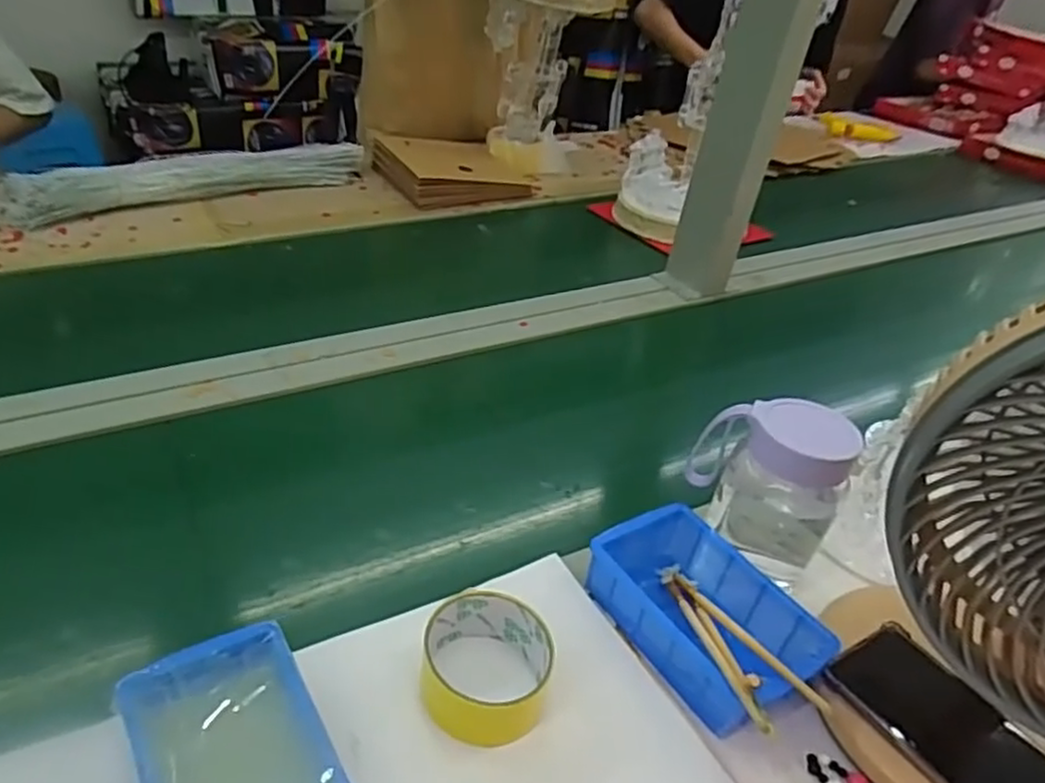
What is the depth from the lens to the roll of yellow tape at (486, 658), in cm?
45.7
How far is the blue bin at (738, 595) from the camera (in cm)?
49.5
